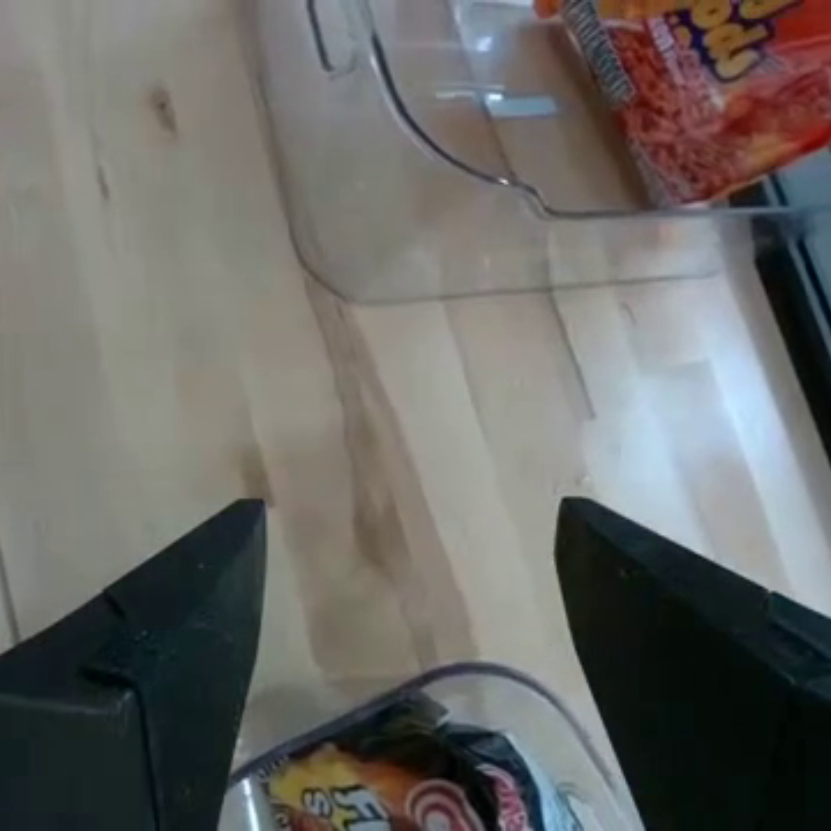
- what's the side-to-side gap from the fingers to the orange-red Maruchan noodle packet at (x=739, y=79)
Report lengths in inches. Use signs: + is right.
= +5.7
- The orange-red Maruchan noodle packet at (x=739, y=79): how far in front of the fingers, along the direction the hand points? Report lengths in inches.
= 9.5
